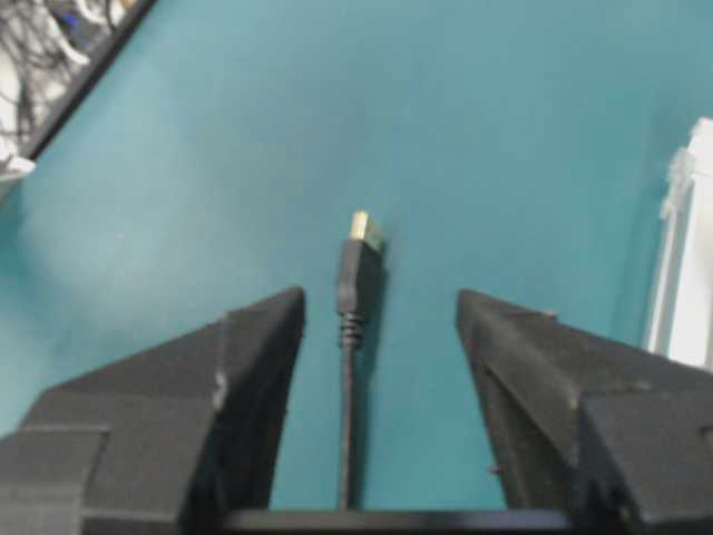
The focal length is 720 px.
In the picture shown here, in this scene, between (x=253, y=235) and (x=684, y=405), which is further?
(x=253, y=235)

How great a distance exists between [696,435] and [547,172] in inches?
8.32

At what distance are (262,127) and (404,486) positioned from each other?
150mm

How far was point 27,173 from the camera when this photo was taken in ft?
0.913

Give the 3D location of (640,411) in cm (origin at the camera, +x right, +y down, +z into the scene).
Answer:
(3.4, 1.6, 8.5)

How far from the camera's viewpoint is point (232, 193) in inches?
10.78

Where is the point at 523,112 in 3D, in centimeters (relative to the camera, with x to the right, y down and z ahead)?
(6.9, -6.7, 29.2)

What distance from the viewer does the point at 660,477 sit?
0.256 feet

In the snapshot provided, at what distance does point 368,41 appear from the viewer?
0.310 m

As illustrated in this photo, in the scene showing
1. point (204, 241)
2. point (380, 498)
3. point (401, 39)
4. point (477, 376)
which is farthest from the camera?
point (401, 39)

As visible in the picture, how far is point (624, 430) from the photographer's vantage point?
0.266ft

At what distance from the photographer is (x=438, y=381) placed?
24.2 cm

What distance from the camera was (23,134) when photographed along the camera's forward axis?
0.287 m

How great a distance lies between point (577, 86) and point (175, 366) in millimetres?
248

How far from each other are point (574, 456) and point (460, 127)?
0.215m

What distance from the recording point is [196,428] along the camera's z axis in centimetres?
8.1

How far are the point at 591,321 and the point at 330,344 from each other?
9.1cm

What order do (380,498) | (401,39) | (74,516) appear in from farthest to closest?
1. (401,39)
2. (380,498)
3. (74,516)

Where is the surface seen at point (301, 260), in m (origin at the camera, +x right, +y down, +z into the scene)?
(-0.018, -0.006, 0.261)

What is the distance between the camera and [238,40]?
31.2cm

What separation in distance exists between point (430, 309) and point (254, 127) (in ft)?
0.339

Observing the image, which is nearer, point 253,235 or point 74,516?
point 74,516

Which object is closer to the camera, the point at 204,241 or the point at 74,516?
the point at 74,516
